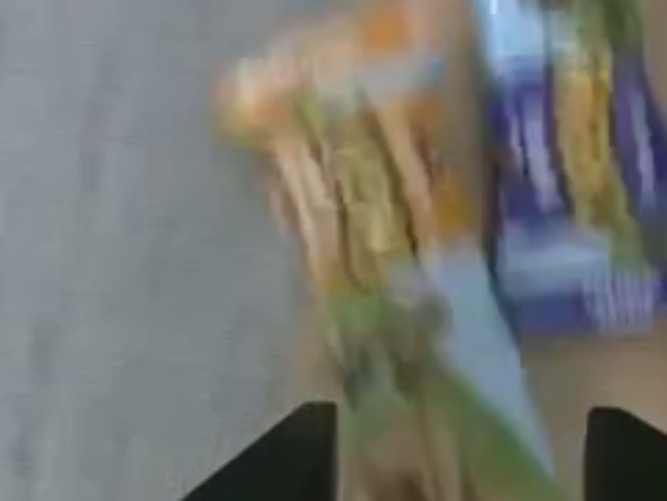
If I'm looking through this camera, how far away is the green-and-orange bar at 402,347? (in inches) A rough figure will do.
6 inches
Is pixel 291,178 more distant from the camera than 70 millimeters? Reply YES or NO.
YES
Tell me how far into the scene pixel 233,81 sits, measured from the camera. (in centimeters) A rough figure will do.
18 centimeters
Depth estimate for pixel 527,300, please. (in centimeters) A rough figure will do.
17 centimeters
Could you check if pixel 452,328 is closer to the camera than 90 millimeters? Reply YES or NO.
NO
